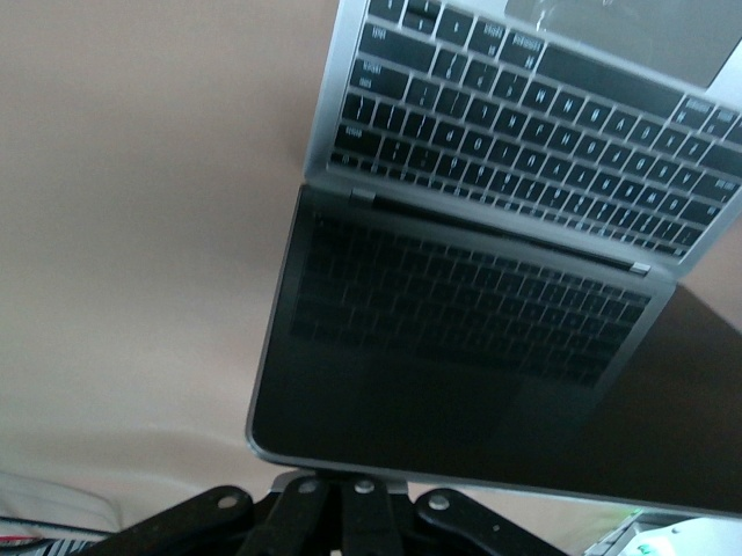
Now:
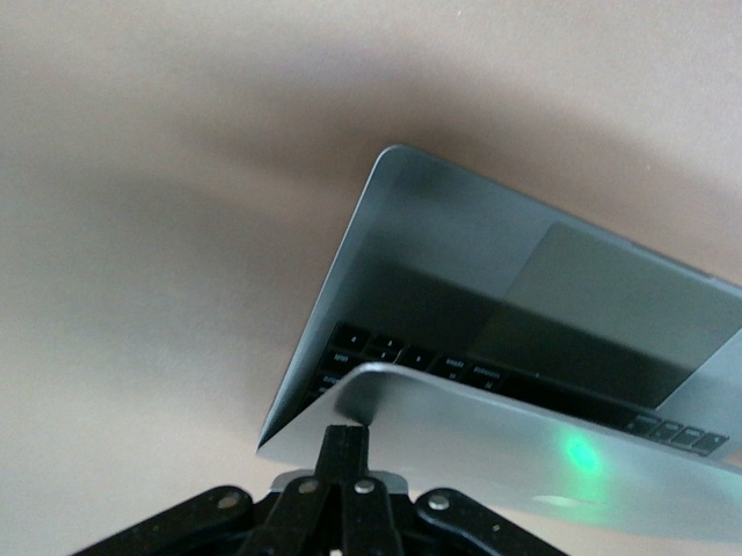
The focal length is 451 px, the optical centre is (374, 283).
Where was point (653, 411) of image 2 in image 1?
[704, 93]
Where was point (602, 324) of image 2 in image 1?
out of view
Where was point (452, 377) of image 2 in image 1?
[491, 53]
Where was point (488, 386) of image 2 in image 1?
[528, 64]
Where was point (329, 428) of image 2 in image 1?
on the gripper
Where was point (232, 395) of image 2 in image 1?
[274, 100]
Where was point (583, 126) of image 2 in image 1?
out of view
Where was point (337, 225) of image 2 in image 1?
out of view
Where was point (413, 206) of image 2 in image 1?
out of view
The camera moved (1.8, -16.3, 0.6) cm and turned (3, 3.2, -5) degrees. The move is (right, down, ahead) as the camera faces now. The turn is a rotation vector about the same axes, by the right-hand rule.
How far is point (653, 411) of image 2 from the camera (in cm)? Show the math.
Same point in image 1: (704, 93)
Lens distortion: small
Corrected for the turn = (704, 93) rotated by (-3, -3.2, 5) degrees = (675, 153)
Parallax in y = 153 - 411 = -258 px
Pixels from centre = 153 - 283 = -130 px
Depth = (focal length * move down - pixels from centre * move ahead) / parallax = (451 * (-16.3) - (-130) * 0.6) / (-258) = (-7351.3 - (-78)) / (-258) = -7273.3 / (-258) = 28.2 cm
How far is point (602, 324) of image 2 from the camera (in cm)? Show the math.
Same point in image 1: out of view, so can't triangulate
Depth by eye ≈ 23.9 cm
